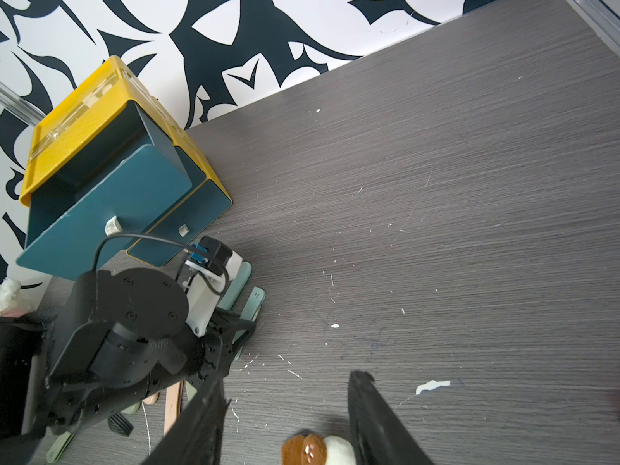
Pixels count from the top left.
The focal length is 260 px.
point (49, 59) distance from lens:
0.56 metres.
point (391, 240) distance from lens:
0.34 metres.
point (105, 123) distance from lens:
0.29 metres.
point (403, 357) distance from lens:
0.28 metres.
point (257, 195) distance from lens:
0.46 metres.
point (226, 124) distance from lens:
0.61 metres.
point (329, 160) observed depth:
0.44 metres.
